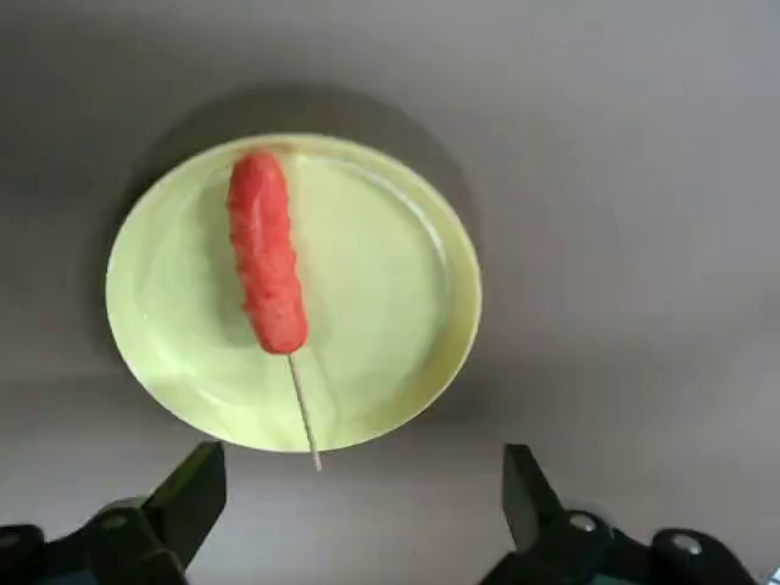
<question>If the goal is clearance from the red-orange sausage, is the correct sideways move for the gripper right or left?</question>
<answer>right</answer>
<question>Which vertical image direction gets the gripper lined up with the red-orange sausage?</question>
<answer>up</answer>
<question>Is the straight-line distance from the robot's fingertips to the yellow plate near [377, 293] at most 50 mm?</question>
<answer>No.</answer>
<question>Is a 30 mm forward movement of the gripper going to overshoot the red-orange sausage with the fingertips?</question>
<answer>No.</answer>
